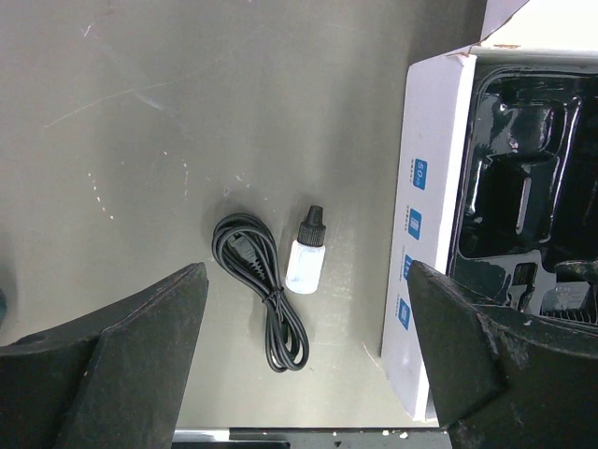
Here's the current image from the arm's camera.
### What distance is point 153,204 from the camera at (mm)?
211 millimeters

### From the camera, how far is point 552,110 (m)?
0.226 meters

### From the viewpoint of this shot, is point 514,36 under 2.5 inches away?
nope

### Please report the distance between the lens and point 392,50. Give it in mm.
209 millimeters

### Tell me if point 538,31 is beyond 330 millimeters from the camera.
nope

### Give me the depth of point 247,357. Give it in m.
0.254 meters

